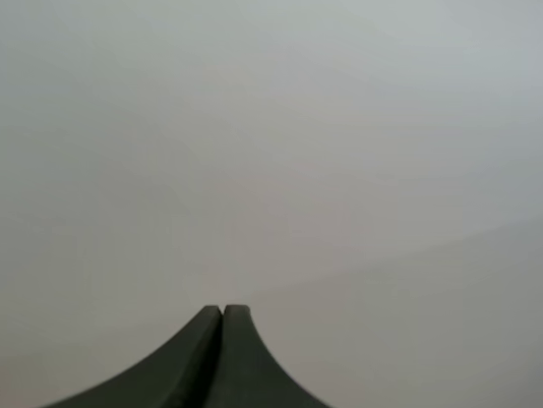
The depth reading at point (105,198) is 14 inches.
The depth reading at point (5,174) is 13 inches.
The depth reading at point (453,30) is 13 inches.
